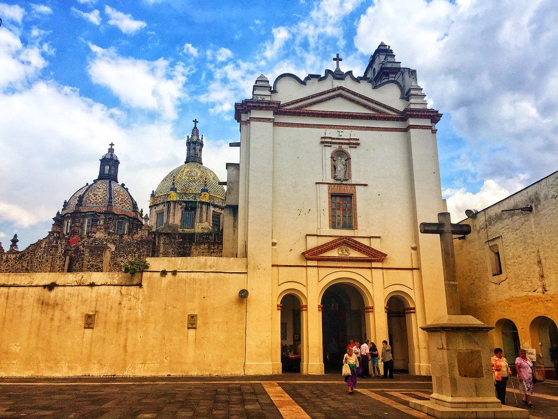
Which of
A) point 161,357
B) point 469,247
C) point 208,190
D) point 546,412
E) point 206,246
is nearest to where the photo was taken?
point 546,412

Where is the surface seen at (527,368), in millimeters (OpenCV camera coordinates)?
(6095, 3892, 10688)

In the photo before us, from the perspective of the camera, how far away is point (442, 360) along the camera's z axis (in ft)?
30.3

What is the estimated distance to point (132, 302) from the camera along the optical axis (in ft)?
56.6

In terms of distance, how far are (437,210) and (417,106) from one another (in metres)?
5.27

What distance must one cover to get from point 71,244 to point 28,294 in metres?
15.0

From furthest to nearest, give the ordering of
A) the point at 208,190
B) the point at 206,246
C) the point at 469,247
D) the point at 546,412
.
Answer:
the point at 208,190 → the point at 206,246 → the point at 469,247 → the point at 546,412

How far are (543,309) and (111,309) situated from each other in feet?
53.2

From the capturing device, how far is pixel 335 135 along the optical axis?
20938 millimetres

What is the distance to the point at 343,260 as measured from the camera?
744 inches

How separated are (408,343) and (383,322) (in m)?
1.57

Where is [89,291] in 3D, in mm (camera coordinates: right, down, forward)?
(-7524, 3228, 17281)

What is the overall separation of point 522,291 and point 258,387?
11.0 meters

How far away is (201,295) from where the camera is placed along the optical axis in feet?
57.6

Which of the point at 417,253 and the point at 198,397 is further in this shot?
the point at 417,253

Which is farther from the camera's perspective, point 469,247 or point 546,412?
point 469,247

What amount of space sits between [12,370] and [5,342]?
1063 millimetres

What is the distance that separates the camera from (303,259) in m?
18.8

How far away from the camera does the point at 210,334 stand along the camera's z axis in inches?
677

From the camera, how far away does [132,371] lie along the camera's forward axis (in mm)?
16562

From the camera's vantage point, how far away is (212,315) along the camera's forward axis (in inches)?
685

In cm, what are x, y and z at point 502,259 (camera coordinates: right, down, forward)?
(939, 212, 1836)

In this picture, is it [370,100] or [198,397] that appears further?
[370,100]
